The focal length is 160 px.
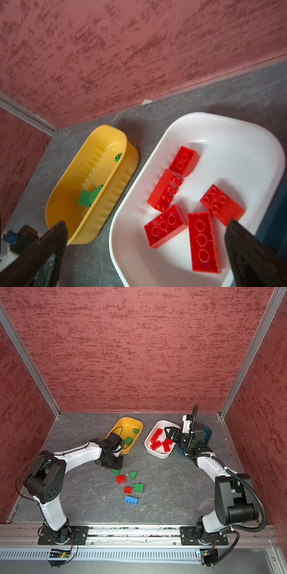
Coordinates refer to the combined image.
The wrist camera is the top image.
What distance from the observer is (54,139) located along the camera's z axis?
2.456 feet

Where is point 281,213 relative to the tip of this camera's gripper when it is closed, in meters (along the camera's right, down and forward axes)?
(0.138, 0.017, 0.066)

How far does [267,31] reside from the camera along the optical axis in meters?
0.282

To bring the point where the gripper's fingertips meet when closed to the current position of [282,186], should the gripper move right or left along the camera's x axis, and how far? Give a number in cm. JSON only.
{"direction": "right", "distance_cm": 13.5}

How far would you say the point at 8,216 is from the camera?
667 millimetres

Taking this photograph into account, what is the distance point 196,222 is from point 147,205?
0.093 m

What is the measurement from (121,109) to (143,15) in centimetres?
29.7

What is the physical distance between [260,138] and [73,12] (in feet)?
1.293

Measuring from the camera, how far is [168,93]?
1.488 feet

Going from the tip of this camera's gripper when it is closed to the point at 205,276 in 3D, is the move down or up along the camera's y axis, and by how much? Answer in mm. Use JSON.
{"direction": "down", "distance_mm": 112}

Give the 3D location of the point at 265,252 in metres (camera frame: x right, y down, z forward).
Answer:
(0.052, 0.043, 0.070)

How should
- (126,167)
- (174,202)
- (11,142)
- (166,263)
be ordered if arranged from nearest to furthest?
(166,263), (174,202), (126,167), (11,142)

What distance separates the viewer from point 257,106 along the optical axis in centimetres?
27.6

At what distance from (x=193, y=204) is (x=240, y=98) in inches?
8.02

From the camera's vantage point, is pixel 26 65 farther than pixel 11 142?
No

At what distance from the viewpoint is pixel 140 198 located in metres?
0.279

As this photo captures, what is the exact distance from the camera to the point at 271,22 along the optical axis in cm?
27.0

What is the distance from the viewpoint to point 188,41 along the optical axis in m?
0.323

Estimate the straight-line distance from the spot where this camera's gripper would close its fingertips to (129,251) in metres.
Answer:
0.190

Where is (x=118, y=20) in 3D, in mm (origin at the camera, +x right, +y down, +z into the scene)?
(-50, -230, 315)

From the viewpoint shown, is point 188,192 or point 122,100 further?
point 122,100

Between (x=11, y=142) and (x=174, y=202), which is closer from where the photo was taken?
(x=174, y=202)

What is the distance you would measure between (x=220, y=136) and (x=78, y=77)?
42.4cm

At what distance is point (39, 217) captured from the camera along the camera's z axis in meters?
0.514

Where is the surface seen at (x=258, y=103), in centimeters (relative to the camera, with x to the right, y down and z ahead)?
(20.0, -6.6, 27.7)

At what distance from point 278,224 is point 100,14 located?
41.2cm

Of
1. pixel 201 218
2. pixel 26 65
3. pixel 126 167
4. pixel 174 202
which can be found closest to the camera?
pixel 201 218
